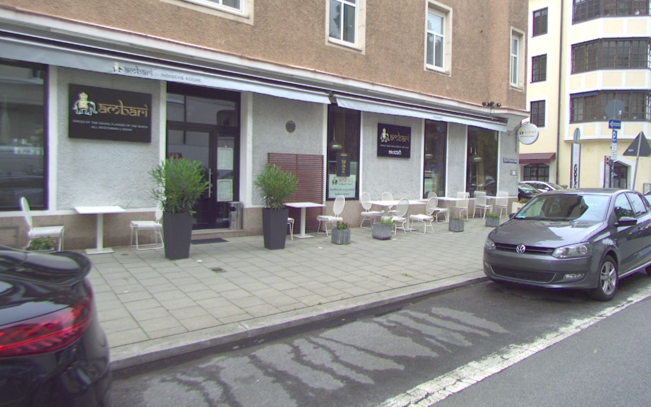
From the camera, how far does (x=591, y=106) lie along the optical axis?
89.0ft

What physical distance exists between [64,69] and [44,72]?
287 millimetres

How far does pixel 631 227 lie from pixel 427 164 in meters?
8.52

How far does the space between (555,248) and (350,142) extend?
7.24 meters

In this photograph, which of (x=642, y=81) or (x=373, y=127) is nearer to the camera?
(x=373, y=127)

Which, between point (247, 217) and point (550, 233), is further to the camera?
point (247, 217)

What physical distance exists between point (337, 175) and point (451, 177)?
4.81m

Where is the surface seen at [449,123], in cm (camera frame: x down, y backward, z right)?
(-255, -1384, 409)

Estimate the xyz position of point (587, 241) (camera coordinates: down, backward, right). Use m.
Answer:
(0.46, -5.37, 3.34)

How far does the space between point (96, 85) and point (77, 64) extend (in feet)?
1.70

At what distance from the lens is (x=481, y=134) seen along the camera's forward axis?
635 inches

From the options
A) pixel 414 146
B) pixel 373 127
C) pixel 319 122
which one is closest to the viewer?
pixel 319 122

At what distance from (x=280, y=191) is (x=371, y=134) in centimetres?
449

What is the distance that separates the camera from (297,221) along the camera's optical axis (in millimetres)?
10206

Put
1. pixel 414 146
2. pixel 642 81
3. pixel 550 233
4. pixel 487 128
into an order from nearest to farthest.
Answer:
pixel 550 233, pixel 414 146, pixel 487 128, pixel 642 81

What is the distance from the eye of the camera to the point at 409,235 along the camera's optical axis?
34.0 feet

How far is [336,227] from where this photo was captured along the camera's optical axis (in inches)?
364

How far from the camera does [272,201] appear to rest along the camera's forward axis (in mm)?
8233

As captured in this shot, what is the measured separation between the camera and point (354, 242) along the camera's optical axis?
911 cm

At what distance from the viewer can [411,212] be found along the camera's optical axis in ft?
42.6

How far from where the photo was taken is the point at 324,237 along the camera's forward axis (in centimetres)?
968

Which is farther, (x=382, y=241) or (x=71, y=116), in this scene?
(x=382, y=241)

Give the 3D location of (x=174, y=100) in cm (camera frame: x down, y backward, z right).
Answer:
(-286, -1227, -431)
